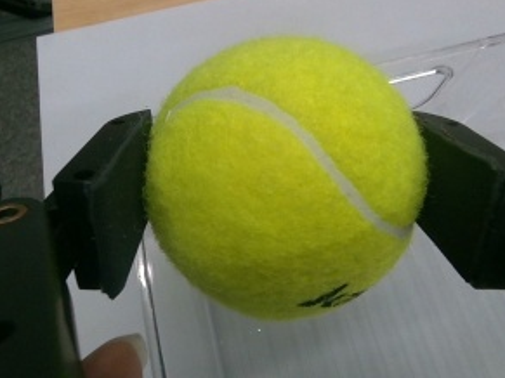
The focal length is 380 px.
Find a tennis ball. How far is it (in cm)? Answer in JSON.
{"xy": [287, 172], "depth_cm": 7.6}
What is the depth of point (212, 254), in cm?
8.3
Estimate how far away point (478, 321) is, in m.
0.166
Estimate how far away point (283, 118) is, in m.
0.076
